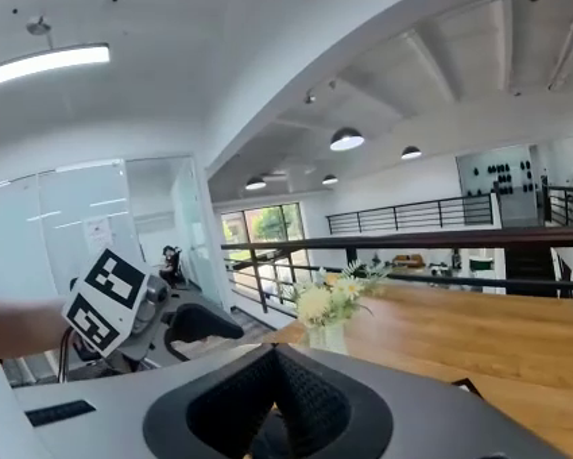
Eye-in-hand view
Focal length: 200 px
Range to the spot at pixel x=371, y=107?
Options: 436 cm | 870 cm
436 cm
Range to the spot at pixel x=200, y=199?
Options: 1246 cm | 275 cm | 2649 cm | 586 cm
275 cm
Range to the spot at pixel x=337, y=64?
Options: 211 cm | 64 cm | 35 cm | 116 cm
116 cm
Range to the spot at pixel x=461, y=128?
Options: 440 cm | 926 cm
440 cm
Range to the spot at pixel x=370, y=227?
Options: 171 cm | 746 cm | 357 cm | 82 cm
746 cm
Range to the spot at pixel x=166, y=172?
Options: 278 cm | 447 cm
278 cm
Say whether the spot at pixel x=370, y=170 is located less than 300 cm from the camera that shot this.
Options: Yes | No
No
